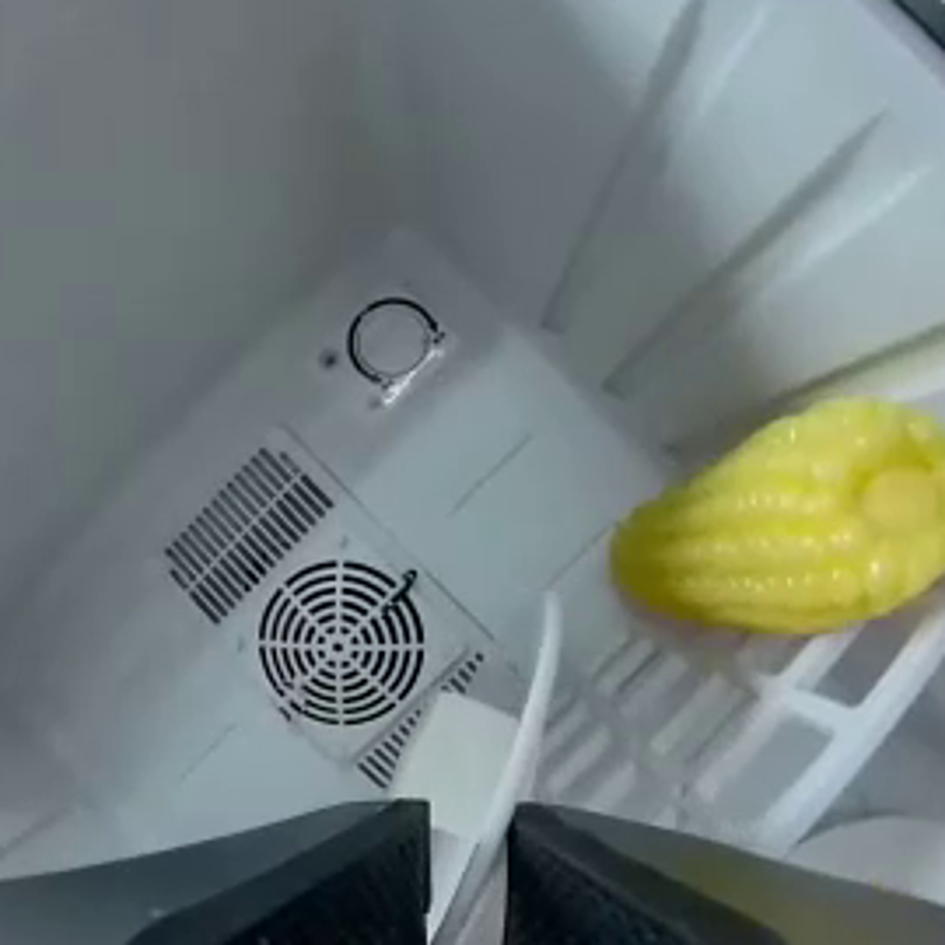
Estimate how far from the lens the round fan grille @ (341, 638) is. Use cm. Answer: The round fan grille @ (341, 638) sits 24.7 cm from the camera.
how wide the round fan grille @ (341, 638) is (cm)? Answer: The span of the round fan grille @ (341, 638) from edge to edge is 8.3 cm.
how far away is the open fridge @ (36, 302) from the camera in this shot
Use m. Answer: In this image, the depth of the open fridge @ (36, 302) is roughly 0.128 m.
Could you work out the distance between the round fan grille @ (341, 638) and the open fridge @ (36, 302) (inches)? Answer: The segment joining the round fan grille @ (341, 638) and the open fridge @ (36, 302) has a length of 7.2 in.
